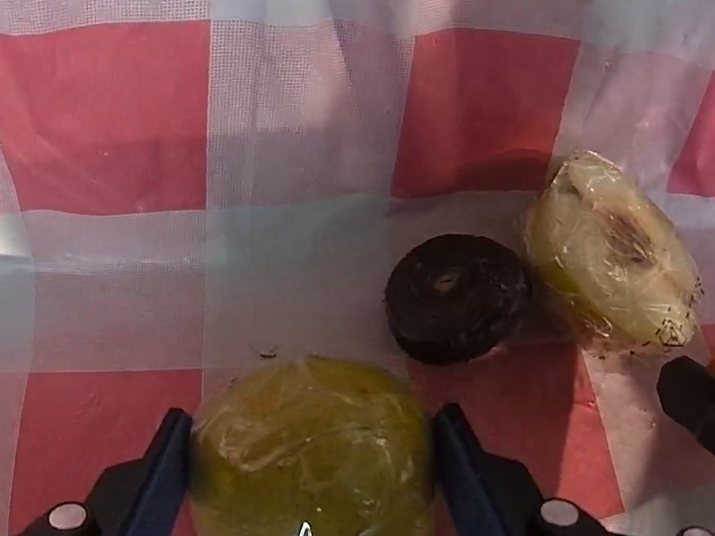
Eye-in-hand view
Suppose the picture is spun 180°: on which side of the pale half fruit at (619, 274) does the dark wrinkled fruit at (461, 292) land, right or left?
Right.
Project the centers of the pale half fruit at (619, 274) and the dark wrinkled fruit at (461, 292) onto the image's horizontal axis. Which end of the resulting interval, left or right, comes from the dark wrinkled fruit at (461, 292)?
Left.
